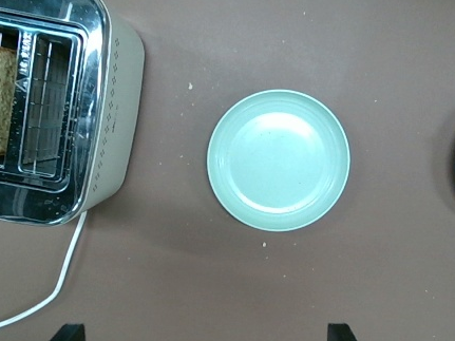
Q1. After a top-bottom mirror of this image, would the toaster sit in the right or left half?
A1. left

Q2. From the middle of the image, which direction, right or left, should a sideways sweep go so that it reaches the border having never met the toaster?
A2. right

